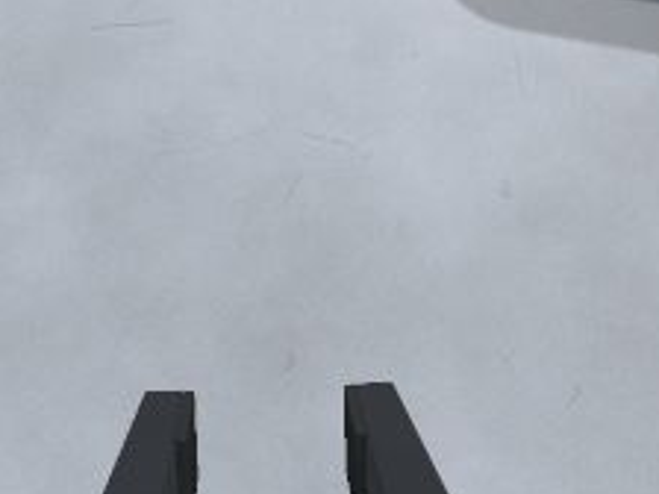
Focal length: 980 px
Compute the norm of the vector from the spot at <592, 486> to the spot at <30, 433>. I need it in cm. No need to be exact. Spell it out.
Ten centimetres
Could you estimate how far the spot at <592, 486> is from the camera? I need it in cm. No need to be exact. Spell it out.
Eighteen centimetres
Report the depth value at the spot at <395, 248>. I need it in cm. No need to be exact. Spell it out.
Nineteen centimetres
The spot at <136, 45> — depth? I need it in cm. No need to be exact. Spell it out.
Twenty-one centimetres
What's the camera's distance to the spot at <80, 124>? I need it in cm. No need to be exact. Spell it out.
Twenty centimetres
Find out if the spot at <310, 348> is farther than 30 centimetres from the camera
No
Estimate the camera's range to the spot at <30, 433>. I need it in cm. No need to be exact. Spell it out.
Eighteen centimetres
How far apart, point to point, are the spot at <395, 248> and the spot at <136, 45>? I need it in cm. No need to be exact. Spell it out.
Seven centimetres
